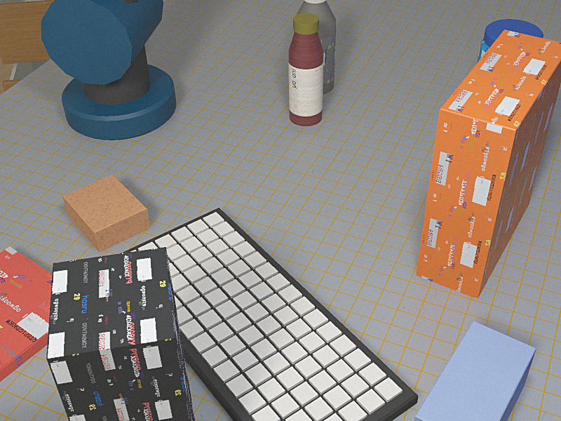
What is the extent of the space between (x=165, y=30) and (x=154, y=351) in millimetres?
812

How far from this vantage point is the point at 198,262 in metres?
0.706

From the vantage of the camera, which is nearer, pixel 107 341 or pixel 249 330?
pixel 107 341

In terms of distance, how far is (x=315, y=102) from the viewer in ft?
2.930

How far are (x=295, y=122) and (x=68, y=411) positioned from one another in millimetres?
560

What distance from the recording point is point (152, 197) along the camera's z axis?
31.84 inches

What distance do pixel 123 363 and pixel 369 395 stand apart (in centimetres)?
24.6

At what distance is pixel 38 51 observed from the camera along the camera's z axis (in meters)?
1.618

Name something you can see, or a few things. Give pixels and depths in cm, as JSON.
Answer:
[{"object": "keyboard", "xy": [268, 334], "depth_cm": 63.4}]

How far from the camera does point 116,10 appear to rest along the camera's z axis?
2.628 feet

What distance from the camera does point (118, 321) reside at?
41.0cm

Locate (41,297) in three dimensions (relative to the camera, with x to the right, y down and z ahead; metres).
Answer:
(-0.225, 0.082, 0.677)

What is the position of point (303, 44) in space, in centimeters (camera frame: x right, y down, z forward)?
(2.7, -19.4, 84.5)

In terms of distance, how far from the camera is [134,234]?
75.8 cm

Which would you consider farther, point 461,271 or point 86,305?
point 461,271

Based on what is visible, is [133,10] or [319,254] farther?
[133,10]

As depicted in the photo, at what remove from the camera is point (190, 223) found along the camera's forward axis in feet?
2.468

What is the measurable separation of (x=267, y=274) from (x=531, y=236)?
11.03 inches
